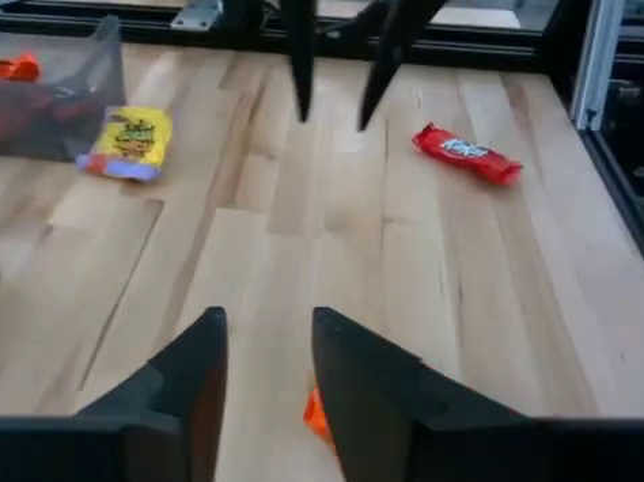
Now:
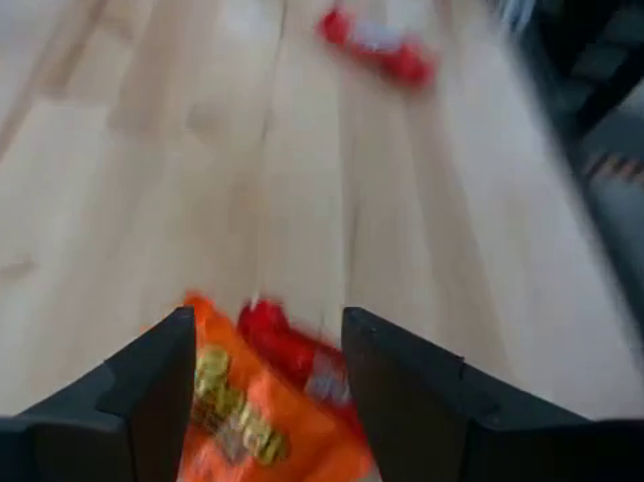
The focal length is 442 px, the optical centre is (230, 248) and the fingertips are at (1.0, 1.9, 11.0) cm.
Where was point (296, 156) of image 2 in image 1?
[409, 250]
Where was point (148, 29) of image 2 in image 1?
[286, 151]
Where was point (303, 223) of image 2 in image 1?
[420, 302]
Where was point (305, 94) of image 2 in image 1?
[410, 198]
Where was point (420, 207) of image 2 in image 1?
[513, 287]
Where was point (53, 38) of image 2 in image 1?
[220, 163]
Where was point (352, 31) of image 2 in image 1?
[444, 142]
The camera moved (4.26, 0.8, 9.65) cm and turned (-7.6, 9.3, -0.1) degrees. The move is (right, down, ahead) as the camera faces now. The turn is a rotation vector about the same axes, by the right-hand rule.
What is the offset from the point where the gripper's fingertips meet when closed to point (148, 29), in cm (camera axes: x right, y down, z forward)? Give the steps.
In image 1: (286, 151)
Lens distortion: small
With the camera's turn undone = (286, 151) rotated by (7.6, -9.3, 0.1) degrees = (215, 88)
Parallax in x = 215 − 148 = 67 px
Pixels from centre = 215 − 230 = -15 px
Depth = (focal length × move right − pixels from centre × move ahead) / parallax = (442 × 4.26 − (-15) × 9.65) / 67 = (1882.92 − (-144.75)) / 67 = 2027.67 / 67 = 30.3 cm
Right of the camera ≈ -5.6 cm
Down from the camera ≈ -15.2 cm
From the fingertips = (right, down, depth) − fingertips = (-5.6, -15.2, 30.3) − (1.0, 1.9, 11.0) = (-6.6, -17.1, 19.3) cm
Between the fingers? no
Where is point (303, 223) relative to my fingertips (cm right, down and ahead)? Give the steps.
In image 1: (420, 302)
Lens distortion: small
With the camera's turn undone = (420, 302) rotated by (7.6, -9.3, 0.1) degrees = (339, 242)
Parallax in x = 339 − 303 = 36 px
Pixels from centre = 339 − 230 = 109 px
Depth = (focal length × move right − pixels from centre × move ahead) / parallax = (442 × 4.26 − 109 × 9.65) / 36 = (1882.92 − 1051.85) / 36 = 831.07 / 36 = 23.1 cm
Right of the camera = (x − centre x) × depth / focal length = (303 − 230) × 23.1 / 442 = 3.8 cm
Down from the camera = (y − centre y) × depth / focal length = (223 − 248) × 23.1 / 442 = -1.3 cm
From the fingertips = (right, down, depth) − fingertips = (3.8, -1.3, 23.1) − (1.0, 1.9, 11.0) = (2.8, -3.2, 12.1) cm
Between the fingers? no
